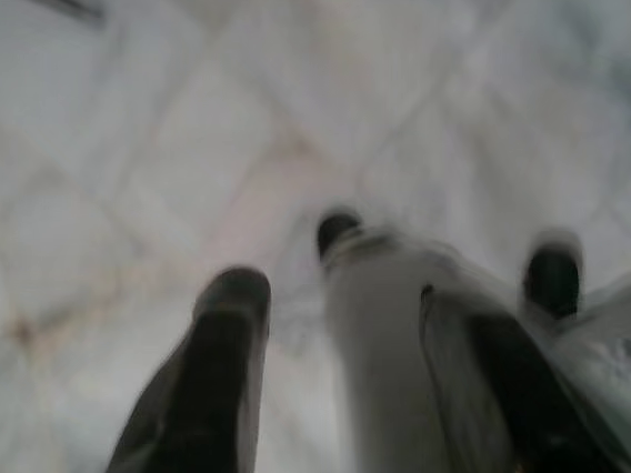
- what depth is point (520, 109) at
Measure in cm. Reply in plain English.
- From the lens, point (520, 109) is about 63 centimetres away.
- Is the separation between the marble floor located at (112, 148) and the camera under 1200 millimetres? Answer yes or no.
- Yes
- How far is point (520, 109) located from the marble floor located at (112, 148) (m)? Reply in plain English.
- The distance from point (520, 109) to the marble floor located at (112, 148) is 0.57 metres.
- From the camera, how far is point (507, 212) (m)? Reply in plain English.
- Looking through the camera, point (507, 212) is about 0.64 metres away.
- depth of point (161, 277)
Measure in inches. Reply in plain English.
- The estimated depth of point (161, 277) from the camera is 25 inches.
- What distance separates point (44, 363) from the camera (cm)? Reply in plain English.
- From where the picture was taken, point (44, 363) is about 65 centimetres away.
